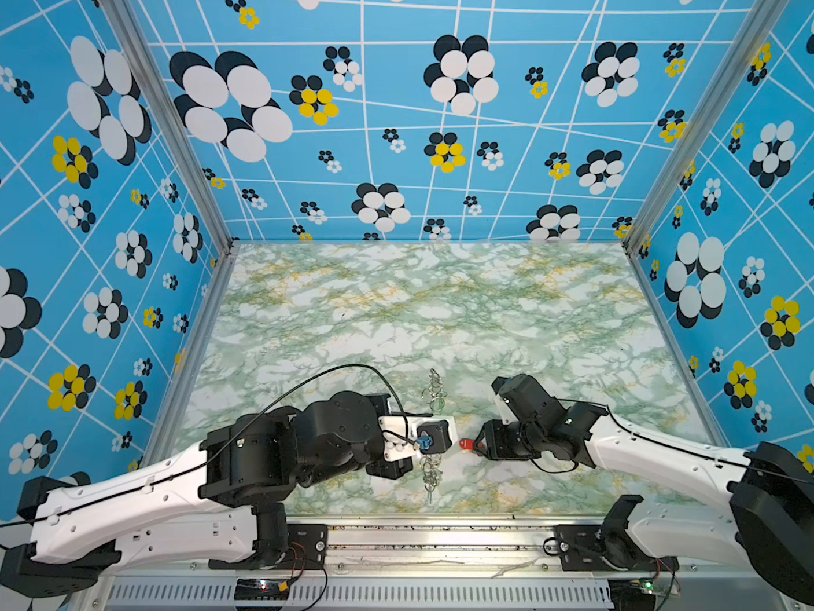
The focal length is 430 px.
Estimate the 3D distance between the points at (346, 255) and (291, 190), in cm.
22.6
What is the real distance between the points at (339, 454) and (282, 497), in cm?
8.3
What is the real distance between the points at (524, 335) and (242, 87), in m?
0.850
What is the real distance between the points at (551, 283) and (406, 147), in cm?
51.8
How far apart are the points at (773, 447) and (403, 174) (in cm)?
87.7
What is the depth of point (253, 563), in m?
0.653
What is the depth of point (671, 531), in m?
0.566
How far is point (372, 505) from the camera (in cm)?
79.9
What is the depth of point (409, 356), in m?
0.995
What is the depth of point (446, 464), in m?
0.842
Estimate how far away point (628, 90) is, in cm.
91.6
